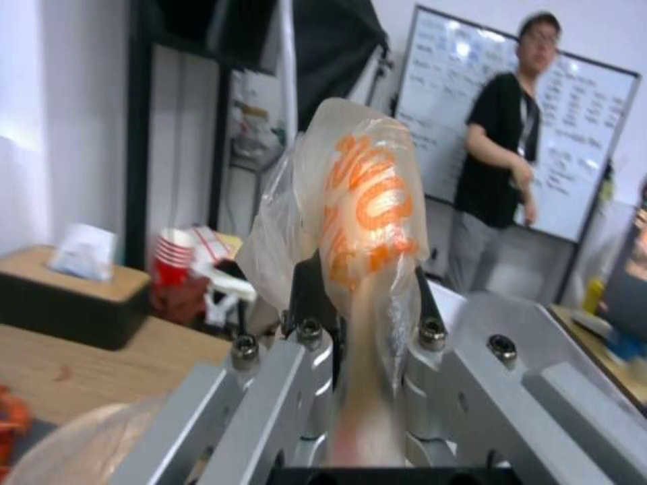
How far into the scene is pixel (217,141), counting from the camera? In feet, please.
About 3.8 ft
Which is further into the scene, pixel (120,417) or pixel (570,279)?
Pixel (570,279)
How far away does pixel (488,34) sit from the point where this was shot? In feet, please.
About 6.8 ft
